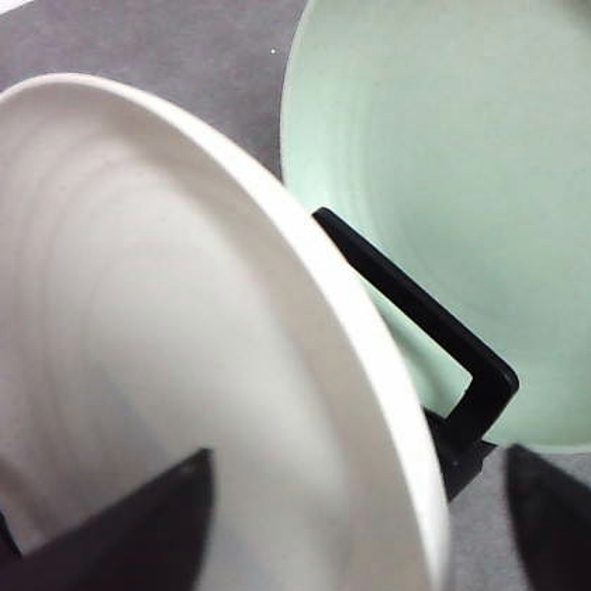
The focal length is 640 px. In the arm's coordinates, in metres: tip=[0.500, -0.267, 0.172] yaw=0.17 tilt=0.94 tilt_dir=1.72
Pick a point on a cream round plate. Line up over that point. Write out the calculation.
Cream round plate: at (168, 366)
Going straight down, the gripper lands at: (358, 470)
Offset right in the picture ~ -0.055 m
Offset up in the picture ~ 0.046 m
Picture right, in the arm's axes = (cos(yaw), sin(yaw)) = (cos(0.17), sin(0.17)) = (0.986, 0.169)
Picture up, in the arm's axes = (-sin(yaw), cos(yaw)) = (-0.169, 0.986)
Move = offset right * picture right + offset up * picture up = -0.055 * (0.986, 0.169) + 0.046 * (-0.169, 0.986) = (-0.062, 0.036) m
Goal = tip + move = (0.500, -0.267) + (-0.062, 0.036) = (0.438, -0.231) m
Distance to move = sqrt((-0.062)**2 + 0.036**2) = 0.072 m
Lined up before the move (within 0.02 m)? 0.072 >= 0.02, so no
